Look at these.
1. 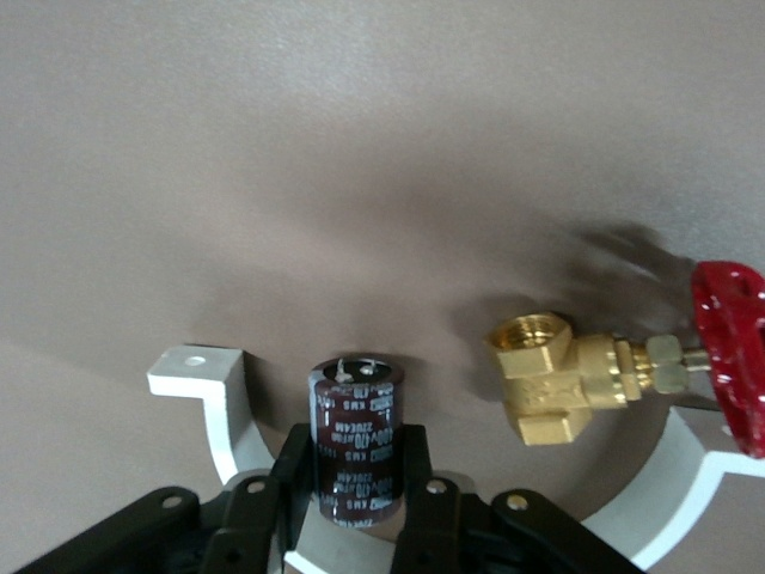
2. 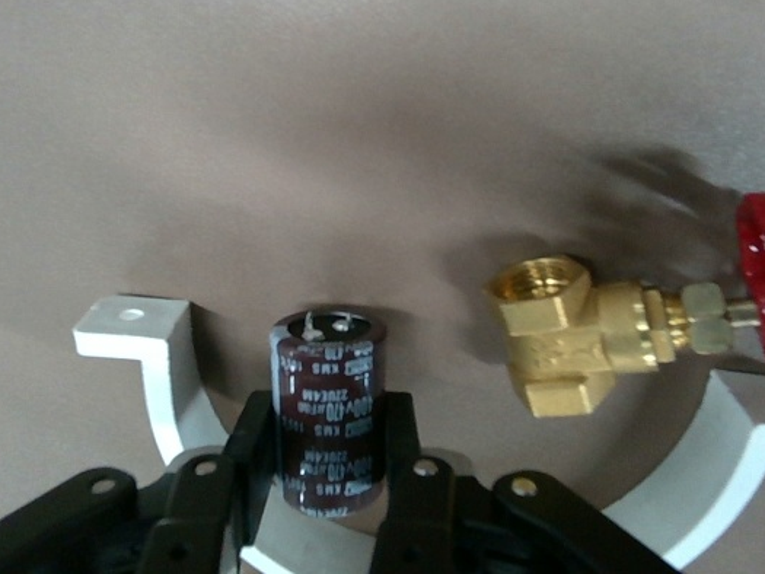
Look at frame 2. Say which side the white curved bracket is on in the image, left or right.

right

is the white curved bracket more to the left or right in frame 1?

right

